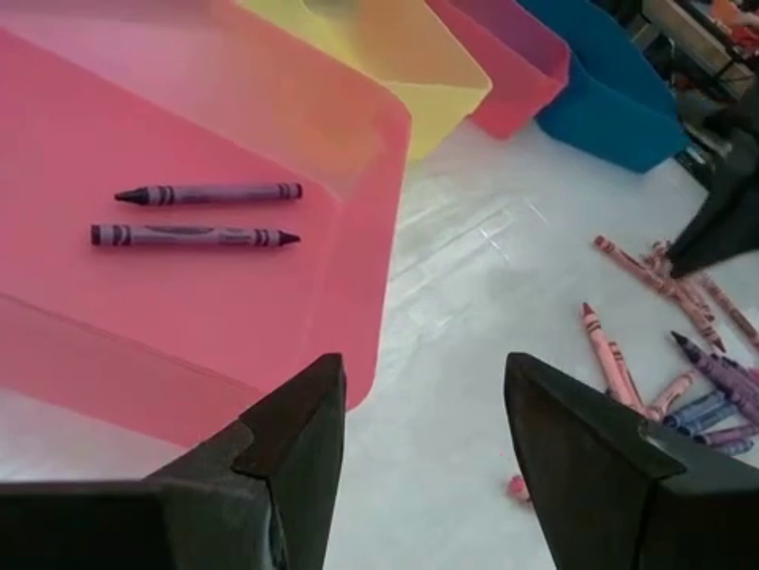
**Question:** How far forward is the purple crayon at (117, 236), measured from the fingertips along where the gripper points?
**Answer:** About 10.8cm

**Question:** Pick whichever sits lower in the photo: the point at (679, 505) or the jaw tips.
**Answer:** The point at (679, 505)

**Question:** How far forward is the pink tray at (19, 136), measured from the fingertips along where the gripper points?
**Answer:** About 13.4cm

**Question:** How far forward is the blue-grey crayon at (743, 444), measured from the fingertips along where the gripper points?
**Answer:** About 20.9cm

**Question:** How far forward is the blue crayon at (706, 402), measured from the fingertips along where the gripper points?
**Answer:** About 22.6cm

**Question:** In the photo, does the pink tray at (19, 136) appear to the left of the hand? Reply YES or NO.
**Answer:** YES

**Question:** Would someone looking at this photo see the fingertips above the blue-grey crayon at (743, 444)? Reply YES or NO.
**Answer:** YES

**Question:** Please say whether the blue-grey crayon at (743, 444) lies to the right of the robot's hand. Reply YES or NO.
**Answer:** YES

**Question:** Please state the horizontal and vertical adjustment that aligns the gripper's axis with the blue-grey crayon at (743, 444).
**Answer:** Right by 25.2cm and down by 17.3cm

